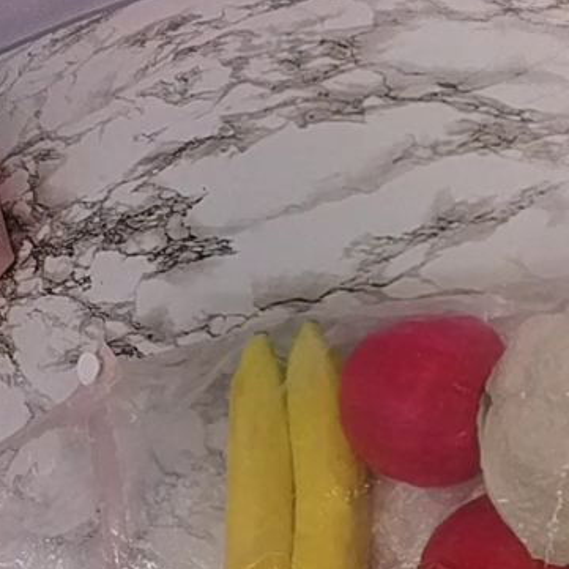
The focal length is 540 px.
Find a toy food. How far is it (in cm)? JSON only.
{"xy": [415, 379], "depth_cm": 20.7}
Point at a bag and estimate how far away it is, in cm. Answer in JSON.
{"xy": [109, 561], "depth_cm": 29.4}
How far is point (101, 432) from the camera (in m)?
0.323
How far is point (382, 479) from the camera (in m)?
0.265
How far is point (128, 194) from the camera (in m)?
0.381
